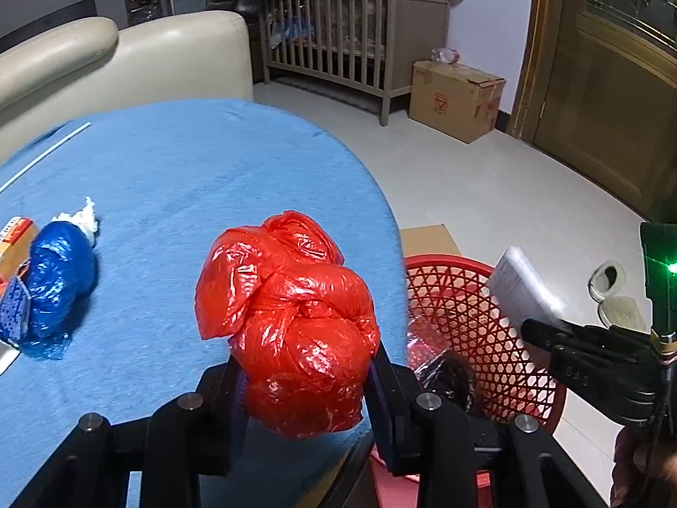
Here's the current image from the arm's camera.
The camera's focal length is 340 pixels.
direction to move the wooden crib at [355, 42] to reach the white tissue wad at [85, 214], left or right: left
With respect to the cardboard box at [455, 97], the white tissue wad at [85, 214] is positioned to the left in the frame.
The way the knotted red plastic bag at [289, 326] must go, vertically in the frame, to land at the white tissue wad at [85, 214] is up.
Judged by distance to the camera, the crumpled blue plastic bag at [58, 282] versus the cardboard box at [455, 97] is closer.
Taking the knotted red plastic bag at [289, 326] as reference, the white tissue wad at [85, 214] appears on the left side in the photo.
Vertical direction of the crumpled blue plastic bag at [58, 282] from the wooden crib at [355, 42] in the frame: down
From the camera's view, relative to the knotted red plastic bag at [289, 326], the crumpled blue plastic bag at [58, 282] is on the left.
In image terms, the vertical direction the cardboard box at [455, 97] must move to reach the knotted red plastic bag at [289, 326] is down.
